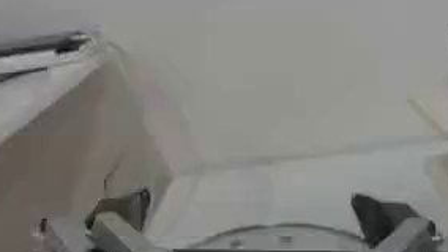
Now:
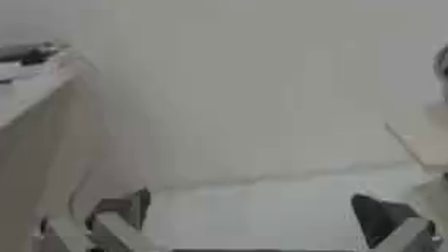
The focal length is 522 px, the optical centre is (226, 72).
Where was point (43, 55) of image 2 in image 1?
[75, 44]
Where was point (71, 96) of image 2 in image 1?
[103, 82]
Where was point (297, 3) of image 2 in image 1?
out of view
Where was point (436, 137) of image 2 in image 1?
out of view
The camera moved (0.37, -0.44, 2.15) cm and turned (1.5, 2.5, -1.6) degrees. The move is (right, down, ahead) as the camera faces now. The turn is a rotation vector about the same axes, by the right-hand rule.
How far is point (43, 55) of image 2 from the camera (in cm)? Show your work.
Same point in image 1: (75, 44)
Lens distortion: small
Corrected for the turn = (75, 44) rotated by (-1.5, -2.5, 1.6) degrees = (51, 53)
Disparity in x = 51 - 43 = 8 px, too small to triangulate
Depth ~ 66.5 cm
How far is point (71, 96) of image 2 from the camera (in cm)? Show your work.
Same point in image 1: (103, 82)
Lens distortion: small
Corrected for the turn = (103, 82) rotated by (-1.5, -2.5, 1.6) degrees = (78, 92)
Disparity in x = 78 - 71 = 7 px, too small to triangulate
Depth ~ 74.1 cm
